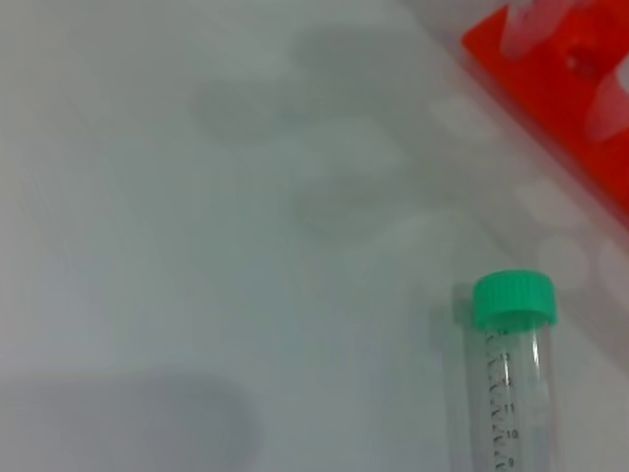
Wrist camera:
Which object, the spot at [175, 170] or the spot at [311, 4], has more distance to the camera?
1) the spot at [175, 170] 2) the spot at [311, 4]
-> 2) the spot at [311, 4]
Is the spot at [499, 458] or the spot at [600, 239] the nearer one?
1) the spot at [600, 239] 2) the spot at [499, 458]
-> 2) the spot at [499, 458]
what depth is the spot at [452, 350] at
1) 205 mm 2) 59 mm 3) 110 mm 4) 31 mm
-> 1) 205 mm
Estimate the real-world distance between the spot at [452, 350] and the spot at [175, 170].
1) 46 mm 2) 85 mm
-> 2) 85 mm
